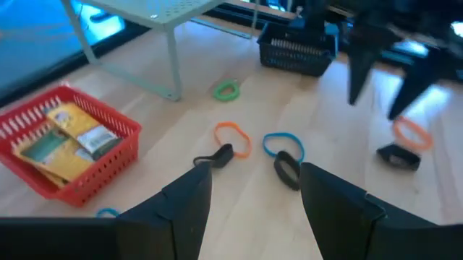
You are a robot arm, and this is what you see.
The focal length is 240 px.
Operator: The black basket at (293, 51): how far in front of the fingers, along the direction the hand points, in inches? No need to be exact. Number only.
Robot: 15
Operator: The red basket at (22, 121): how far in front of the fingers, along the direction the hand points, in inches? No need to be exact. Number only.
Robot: 7
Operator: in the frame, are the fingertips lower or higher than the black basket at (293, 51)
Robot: lower
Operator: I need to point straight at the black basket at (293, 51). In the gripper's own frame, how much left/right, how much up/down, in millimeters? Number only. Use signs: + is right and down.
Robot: [102, -48]
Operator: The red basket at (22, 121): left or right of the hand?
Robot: left
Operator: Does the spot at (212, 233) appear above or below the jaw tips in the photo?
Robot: below
